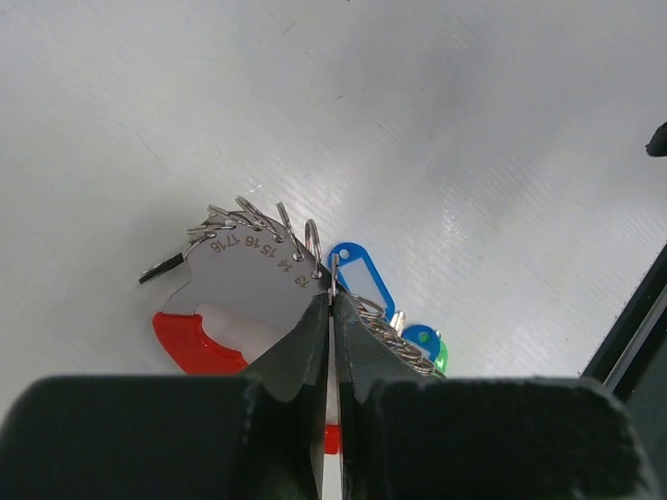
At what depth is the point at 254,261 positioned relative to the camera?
152mm

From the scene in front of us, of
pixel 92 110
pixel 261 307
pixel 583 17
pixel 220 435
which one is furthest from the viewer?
pixel 583 17

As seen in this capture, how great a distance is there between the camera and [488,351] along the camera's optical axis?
0.238m

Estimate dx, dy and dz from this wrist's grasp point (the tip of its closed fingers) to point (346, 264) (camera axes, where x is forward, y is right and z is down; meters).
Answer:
(0.066, 0.007, -0.013)

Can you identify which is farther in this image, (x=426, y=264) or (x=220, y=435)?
(x=426, y=264)

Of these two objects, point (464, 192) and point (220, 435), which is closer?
point (220, 435)

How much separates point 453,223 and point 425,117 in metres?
0.062

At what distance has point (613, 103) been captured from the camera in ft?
0.854

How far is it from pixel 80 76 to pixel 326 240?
13.8 cm

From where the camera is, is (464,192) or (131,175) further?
(464,192)

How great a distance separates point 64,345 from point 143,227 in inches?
2.51

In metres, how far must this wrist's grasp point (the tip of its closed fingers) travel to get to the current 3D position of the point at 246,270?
0.034

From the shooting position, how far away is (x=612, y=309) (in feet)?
0.856

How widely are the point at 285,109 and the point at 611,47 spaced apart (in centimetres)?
21.7

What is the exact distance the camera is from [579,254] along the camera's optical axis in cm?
25.4

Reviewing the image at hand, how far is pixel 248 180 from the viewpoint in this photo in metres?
0.204

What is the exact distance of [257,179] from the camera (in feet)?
0.675

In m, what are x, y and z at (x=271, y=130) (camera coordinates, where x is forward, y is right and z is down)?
(0.207, -0.033, -0.064)

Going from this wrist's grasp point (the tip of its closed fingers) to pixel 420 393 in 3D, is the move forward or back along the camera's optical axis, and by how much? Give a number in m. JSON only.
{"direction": "back", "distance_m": 0.117}

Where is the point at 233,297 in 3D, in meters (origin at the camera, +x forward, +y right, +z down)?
(0.159, -0.040, 0.016)

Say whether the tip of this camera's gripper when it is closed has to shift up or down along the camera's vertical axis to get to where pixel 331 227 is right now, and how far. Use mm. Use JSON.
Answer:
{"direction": "up", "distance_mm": 32}

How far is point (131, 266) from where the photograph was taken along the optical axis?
19.1cm

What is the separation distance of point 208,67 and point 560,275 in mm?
232

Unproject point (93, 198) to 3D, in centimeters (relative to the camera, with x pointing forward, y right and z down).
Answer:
(18.7, -11.2, -2.7)

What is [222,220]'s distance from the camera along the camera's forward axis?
0.147 m

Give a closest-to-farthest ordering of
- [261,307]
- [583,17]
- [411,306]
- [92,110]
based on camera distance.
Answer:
[261,307]
[92,110]
[411,306]
[583,17]

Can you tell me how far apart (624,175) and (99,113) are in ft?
1.008
